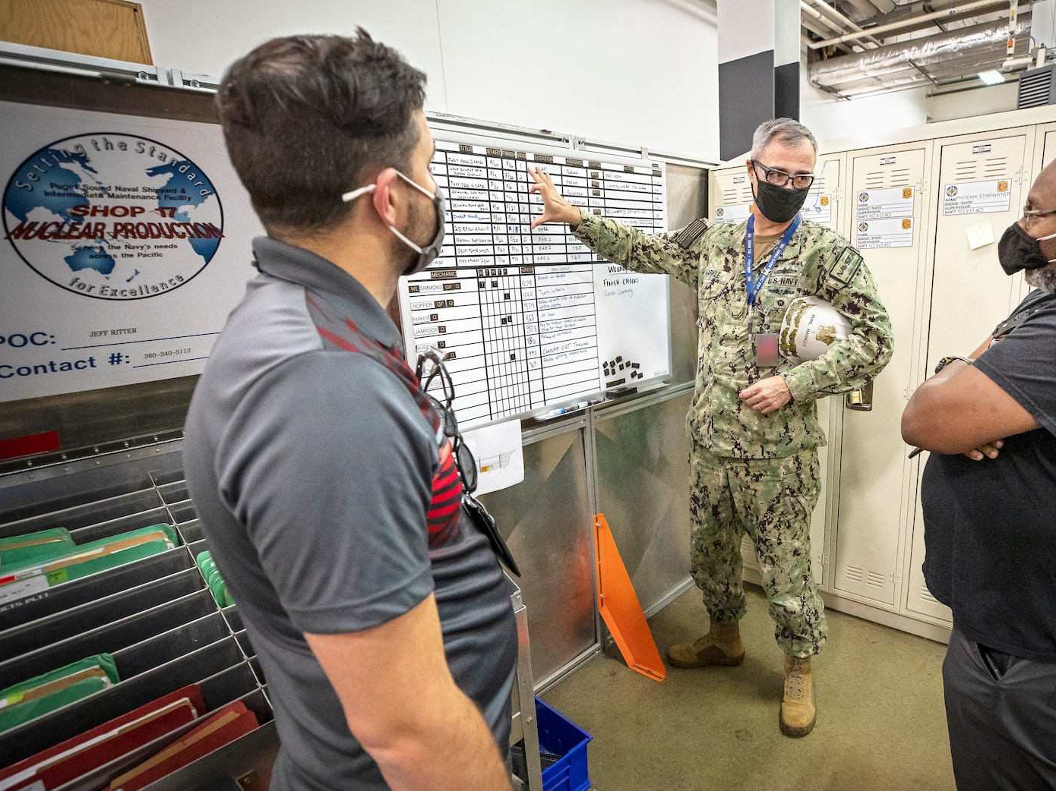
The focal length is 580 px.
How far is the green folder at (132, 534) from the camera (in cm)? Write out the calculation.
Endpoints: (76, 545), (178, 541)
Physical span ~ 19.6 cm
Span in pixels = sqrt((178 - 76)**2 + (545 - 541)**2) = 102 px
Distance = focal length * physical span / span in pixels = 580 * 19.6 / 102 = 111.5 cm
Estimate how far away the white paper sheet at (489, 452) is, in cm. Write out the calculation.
Endpoints: (491, 425), (504, 488)
Physical span ~ 20.5 cm
Span in pixels = sqrt((504 - 491)**2 + (488 - 425)**2) = 64 px
Distance = focal length * physical span / span in pixels = 580 * 20.5 / 64 = 185.8 cm
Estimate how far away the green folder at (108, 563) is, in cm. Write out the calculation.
Endpoints: (47, 579), (170, 542)
Physical span ~ 22.7 cm
Span in pixels = sqrt((170 - 47)**2 + (579 - 542)**2) = 128 px
Distance = focal length * physical span / span in pixels = 580 * 22.7 / 128 = 102.9 cm
